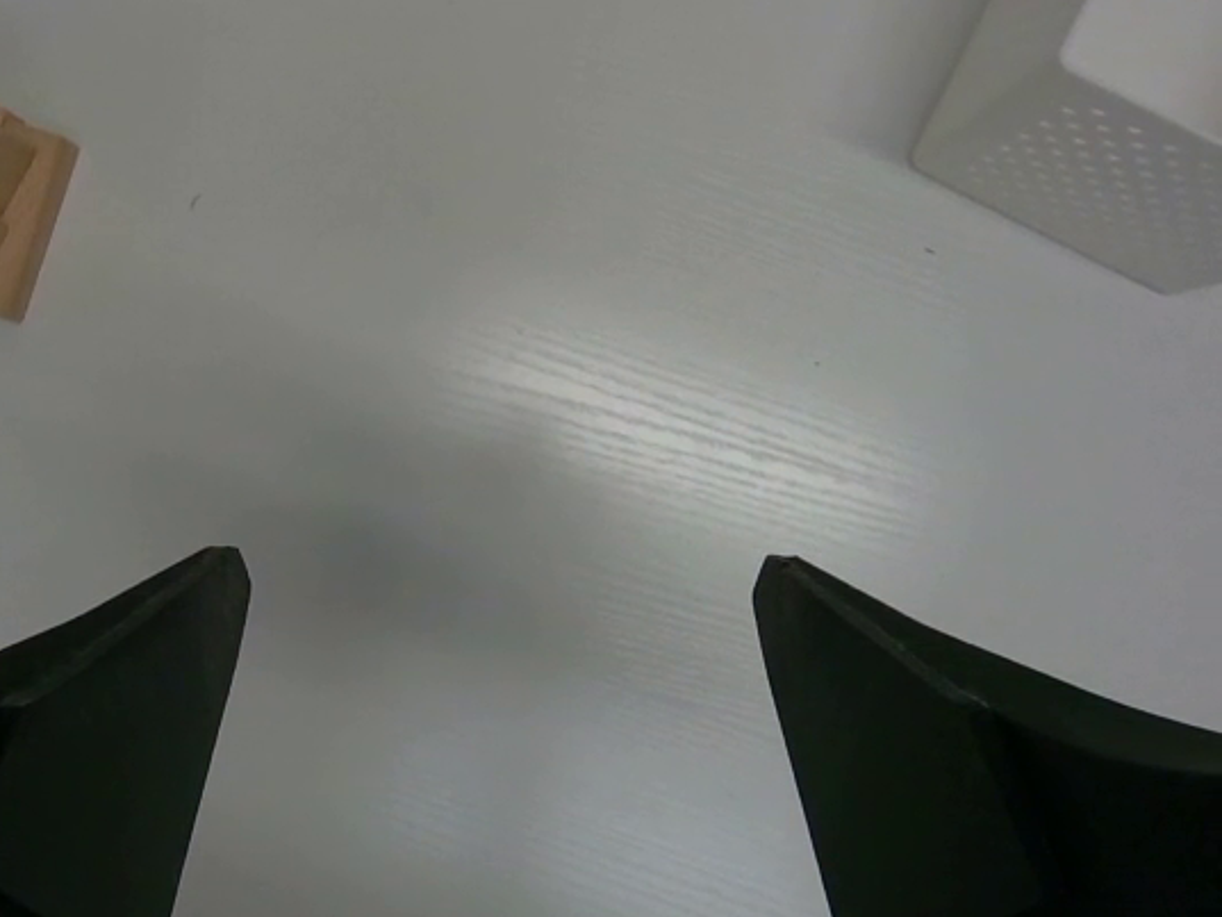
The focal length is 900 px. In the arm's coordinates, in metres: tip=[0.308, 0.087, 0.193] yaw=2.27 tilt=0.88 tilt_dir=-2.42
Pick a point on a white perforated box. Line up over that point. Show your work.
White perforated box: at (1077, 117)
Going straight down, the gripper lands at: (516, 513)
Error right in the image ~ 0.174 m
Error up in the image ~ 0.124 m
Image right, in the arm's axes = (cos(yaw), sin(yaw)) = (cos(2.27), sin(2.27)) = (-0.644, 0.765)
Image up, in the arm's axes = (-sin(yaw), cos(yaw)) = (-0.765, -0.644)
Move = error right * image right + error up * image up = 0.174 * (-0.644, 0.765) + 0.124 * (-0.765, -0.644) = (-0.207, 0.053) m
Goal = tip + move = (0.308, 0.087) + (-0.207, 0.053) = (0.101, 0.140) m
Length of the move = sqrt((-0.207)**2 + 0.053**2) = 0.214 m
Lined up already (within 0.02 m)? 0.214 >= 0.02, so no
